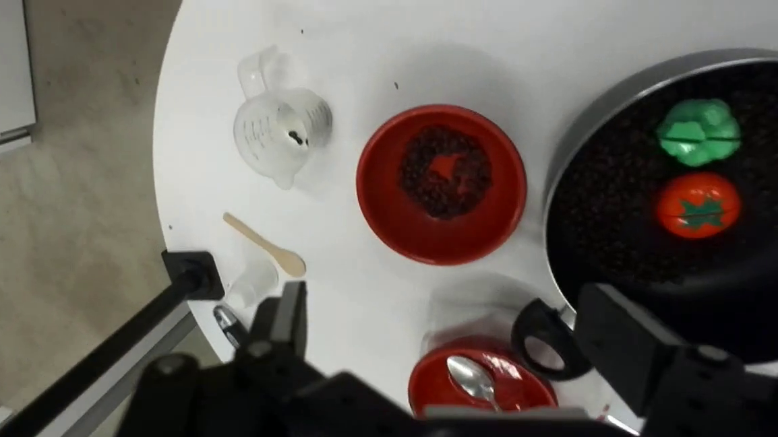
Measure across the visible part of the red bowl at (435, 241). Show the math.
Actual size ≈ 16.0 cm
Edge pixels: (356, 185), (526, 185)
Apparent size = 526 − 356 = 170 px
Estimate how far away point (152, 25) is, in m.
1.304
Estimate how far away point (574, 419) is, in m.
0.098
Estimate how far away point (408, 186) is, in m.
0.536
